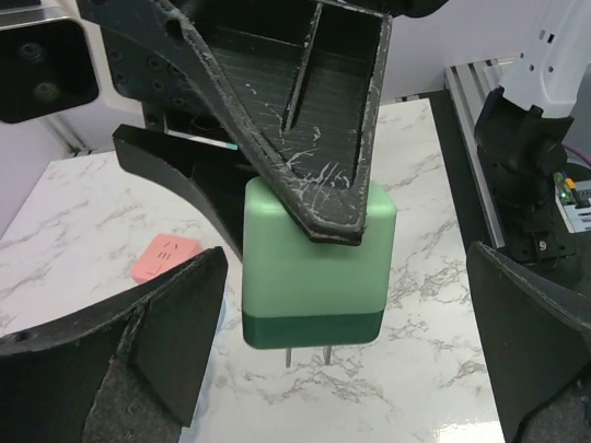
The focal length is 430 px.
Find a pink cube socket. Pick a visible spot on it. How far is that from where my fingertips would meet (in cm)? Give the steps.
Where the fingertips would meet: at (345, 257), depth ~ 14.9 cm
Pink cube socket: at (170, 251), depth ~ 47.4 cm
Forward = object depth - fingertip depth = 47.4 - 14.9 = 32.5 cm
Right of the fingertips ~ -19.8 cm
Down from the fingertips ~ 3.4 cm
Total distance = sqrt(forward**2 + right**2 + down**2) = sqrt(32.5**2 + (-19.8)**2 + 3.4**2) = 38.2 cm
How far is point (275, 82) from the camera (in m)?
0.130
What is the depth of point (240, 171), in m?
0.176
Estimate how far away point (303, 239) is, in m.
0.108
